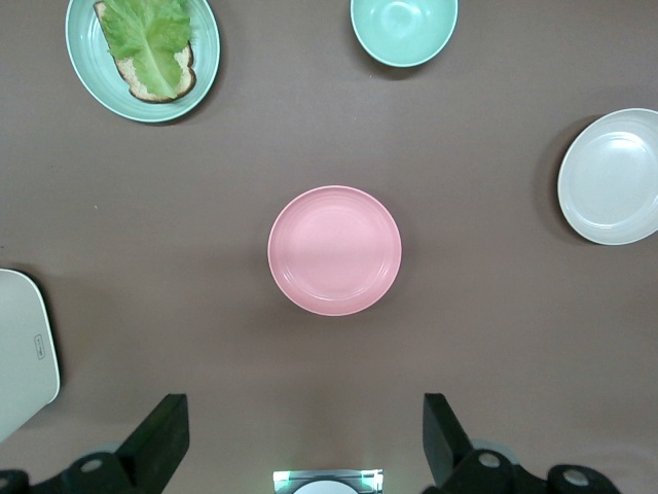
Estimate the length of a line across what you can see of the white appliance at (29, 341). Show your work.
Real span ≈ 20.3 cm
Edges: (29, 279), (29, 418)
Span in the image = 418 - 279 = 139 px
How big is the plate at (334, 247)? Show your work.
Real span ≈ 19.6 cm
Edges: (288, 296), (380, 204)
Span in the image = √((380 - 288)² + (296 - 204)²) = 130 px
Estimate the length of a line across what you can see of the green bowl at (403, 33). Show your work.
Real span ≈ 12.2 cm
Edges: (356, 33), (451, 33)
Span in the image = 451 - 356 = 95 px
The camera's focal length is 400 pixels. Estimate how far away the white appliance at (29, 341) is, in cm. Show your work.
Depth = focal length · real span / span in the image = 400 · 20.3 / 139 = 58.4 cm
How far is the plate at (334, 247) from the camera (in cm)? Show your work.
Depth = focal length · real span / span in the image = 400 · 19.6 / 130 = 60.3 cm
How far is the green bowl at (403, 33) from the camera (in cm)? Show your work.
Depth = focal length · real span / span in the image = 400 · 12.2 / 95 = 51.4 cm
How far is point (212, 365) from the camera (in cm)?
65.3
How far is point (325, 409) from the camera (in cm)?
67.5
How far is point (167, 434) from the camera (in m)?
0.131
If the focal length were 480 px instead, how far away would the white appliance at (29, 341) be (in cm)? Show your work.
Depth = focal length · real span / span in the image = 480 · 20.3 / 139 = 70.1 cm
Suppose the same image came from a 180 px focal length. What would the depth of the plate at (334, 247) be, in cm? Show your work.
Depth = focal length · real span / span in the image = 180 · 19.6 / 130 = 27.1 cm
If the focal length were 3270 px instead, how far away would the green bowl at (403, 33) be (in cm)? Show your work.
Depth = focal length · real span / span in the image = 3270 · 12.2 / 95 = 419.9 cm
